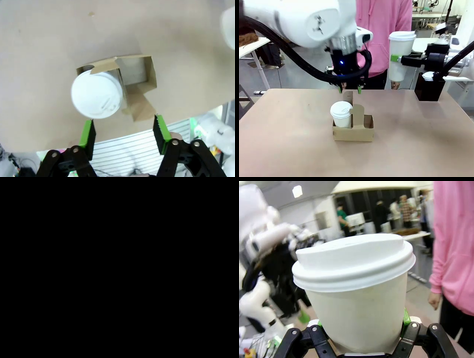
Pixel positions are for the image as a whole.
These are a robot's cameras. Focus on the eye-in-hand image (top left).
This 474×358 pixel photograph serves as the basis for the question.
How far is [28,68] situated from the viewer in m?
0.367

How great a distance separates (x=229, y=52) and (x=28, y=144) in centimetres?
88.5

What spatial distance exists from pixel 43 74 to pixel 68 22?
0.173m

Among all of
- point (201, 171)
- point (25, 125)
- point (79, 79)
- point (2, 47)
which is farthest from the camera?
point (25, 125)

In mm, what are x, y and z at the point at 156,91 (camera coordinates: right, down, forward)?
(123, 10, 419)

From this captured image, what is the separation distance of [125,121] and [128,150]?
28.4 cm

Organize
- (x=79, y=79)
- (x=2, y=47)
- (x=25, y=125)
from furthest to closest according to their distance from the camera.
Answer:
(x=25, y=125) → (x=2, y=47) → (x=79, y=79)

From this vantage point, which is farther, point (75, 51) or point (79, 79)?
point (75, 51)

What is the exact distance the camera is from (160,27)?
0.370 m

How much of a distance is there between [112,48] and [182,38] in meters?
0.227

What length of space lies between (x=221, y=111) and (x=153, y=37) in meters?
0.622

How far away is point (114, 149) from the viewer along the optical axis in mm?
622

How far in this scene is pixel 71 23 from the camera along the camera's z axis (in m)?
0.349

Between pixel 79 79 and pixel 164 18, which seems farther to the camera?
pixel 164 18

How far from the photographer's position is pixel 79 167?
81 millimetres

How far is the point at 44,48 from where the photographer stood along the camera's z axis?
358 millimetres

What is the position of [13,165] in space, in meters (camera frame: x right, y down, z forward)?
(-1.591, 1.165, 1.395)

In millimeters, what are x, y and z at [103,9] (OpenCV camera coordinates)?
(-41, -226, 346)

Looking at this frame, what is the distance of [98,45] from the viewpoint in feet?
1.219

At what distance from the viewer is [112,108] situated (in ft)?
0.754

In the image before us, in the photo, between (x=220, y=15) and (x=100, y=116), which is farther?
(x=220, y=15)

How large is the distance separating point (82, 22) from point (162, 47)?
0.812 ft

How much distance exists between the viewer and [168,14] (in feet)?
1.184
